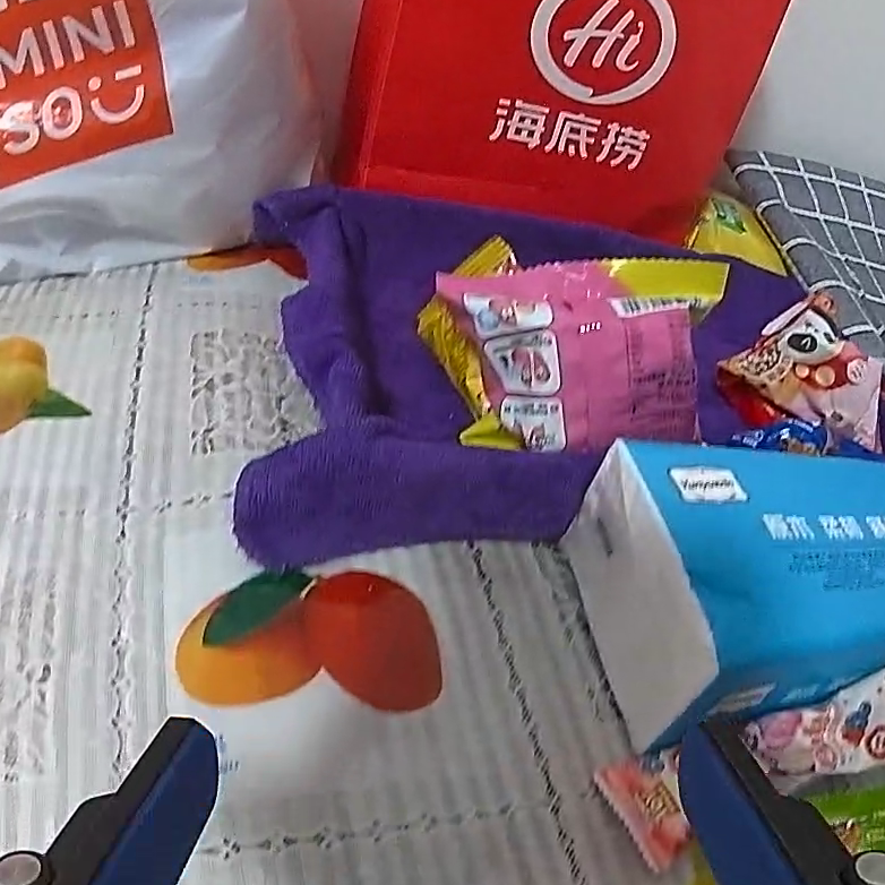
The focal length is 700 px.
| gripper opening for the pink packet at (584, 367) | 7.3 centimeters |
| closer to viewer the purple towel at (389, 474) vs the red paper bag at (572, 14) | The purple towel |
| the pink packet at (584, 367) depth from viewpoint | 22.2 centimeters |
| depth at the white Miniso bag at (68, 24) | 19.9 centimeters |
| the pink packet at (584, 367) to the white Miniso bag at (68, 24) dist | 26.1 centimeters |
